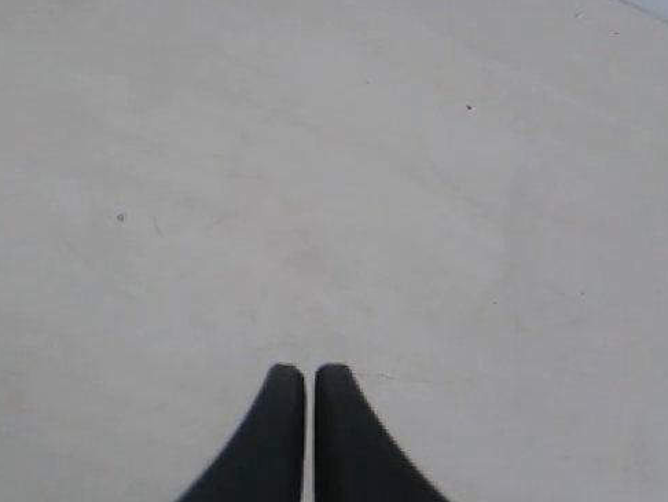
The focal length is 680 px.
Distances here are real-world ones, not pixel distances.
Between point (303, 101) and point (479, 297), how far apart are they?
183 millimetres

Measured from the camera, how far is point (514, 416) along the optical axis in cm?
44.2

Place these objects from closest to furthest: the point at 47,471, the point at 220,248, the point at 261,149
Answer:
the point at 47,471, the point at 220,248, the point at 261,149

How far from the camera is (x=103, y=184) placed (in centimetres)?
41.7

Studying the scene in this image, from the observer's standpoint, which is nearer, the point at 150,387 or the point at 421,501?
the point at 421,501

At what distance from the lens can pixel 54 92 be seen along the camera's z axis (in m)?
0.43

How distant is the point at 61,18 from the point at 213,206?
6.44 inches

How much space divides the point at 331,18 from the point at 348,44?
2.5cm

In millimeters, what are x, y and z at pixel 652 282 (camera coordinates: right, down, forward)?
(233, 23, 506)

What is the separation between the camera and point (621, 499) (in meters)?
0.44

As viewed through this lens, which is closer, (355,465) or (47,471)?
(355,465)

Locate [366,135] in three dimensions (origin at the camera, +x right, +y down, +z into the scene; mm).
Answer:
(23, -82, 481)

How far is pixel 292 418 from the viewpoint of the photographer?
0.10m

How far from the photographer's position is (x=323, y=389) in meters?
0.10

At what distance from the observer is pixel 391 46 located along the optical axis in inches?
20.16

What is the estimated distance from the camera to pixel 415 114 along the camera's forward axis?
498 millimetres

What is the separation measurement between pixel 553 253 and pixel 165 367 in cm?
28.0

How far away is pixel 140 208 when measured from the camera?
0.42 m

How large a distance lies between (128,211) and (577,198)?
1.065 ft

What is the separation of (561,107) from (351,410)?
1.614 ft

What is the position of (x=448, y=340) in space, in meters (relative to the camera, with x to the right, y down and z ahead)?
(0.075, 0.058, 0.447)

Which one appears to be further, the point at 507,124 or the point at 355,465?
the point at 507,124

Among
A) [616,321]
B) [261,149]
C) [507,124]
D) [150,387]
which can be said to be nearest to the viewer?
[150,387]
